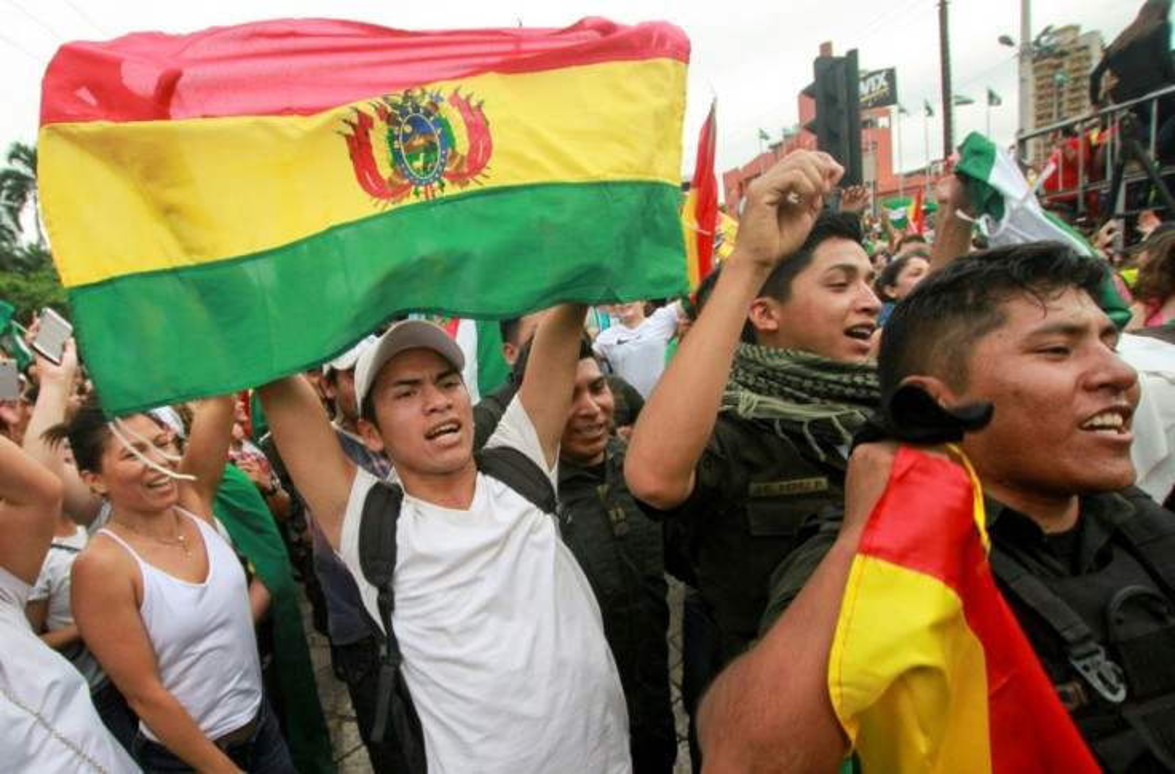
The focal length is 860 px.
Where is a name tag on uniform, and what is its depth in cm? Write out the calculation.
Location: (789, 487)
Opposite edges: (747, 492), (827, 484)
Apparent size = √((827 − 747)² + (492 − 484)²) = 80 px
Physical size ≈ 13.1 cm
Depth = focal length × physical size ÷ apparent size = 860 × 13.1 ÷ 80 = 140.8 cm
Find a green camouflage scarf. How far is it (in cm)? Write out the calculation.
Location: (802, 394)
Opposite edges: (728, 380), (875, 409)
Apparent size = √((875 − 728)² + (409 − 380)²) = 150 px
Physical size ≈ 24.9 cm
Depth = focal length × physical size ÷ apparent size = 860 × 24.9 ÷ 150 = 142.8 cm
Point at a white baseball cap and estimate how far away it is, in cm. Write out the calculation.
Location: (401, 343)
Opposite edges: (355, 371), (447, 334)
Apparent size = √((447 − 355)² + (371 − 334)²) = 99 px
Physical size ≈ 16.7 cm
Depth = focal length × physical size ÷ apparent size = 860 × 16.7 ÷ 99 = 145.1 cm
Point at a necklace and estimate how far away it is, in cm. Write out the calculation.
Location: (157, 540)
Opposite edges: (110, 519), (190, 549)
Apparent size = √((190 − 110)² + (549 − 519)²) = 85 px
Physical size ≈ 17.1 cm
Depth = focal length × physical size ÷ apparent size = 860 × 17.1 ÷ 85 = 173.0 cm
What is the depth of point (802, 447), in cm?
141.0
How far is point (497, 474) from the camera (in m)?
1.481
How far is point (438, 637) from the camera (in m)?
1.306
